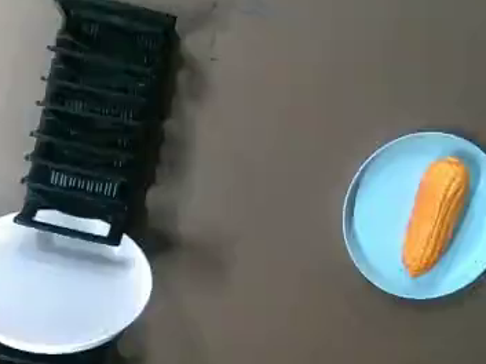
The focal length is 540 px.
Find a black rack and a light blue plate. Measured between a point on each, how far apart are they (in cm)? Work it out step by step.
Black rack: at (105, 104), depth: about 54.1 cm
Light blue plate: at (380, 195), depth: about 59.2 cm
Difference in the image plane: about 31.3 cm
Depth difference = 59.2 - 54.1 = 5.1 cm
Straight-line distance = sqrt(difference in the image plane^2 + depth difference^2) = sqrt(31.3^2 + 5.1^2) = 31.7 cm
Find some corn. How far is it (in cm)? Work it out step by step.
Location: (442, 193)
Edges: (419, 275), (452, 157)
Span in pixels = sqrt((452 - 419)^2 + (275 - 157)^2) = 123 px
Actual span: about 13.2 cm
Distance = focal length * actual span / span in pixels = 540 * 13.2 / 123 = 58.0 cm
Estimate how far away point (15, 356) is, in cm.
54.0
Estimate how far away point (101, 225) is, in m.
0.554
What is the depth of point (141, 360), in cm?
61.2
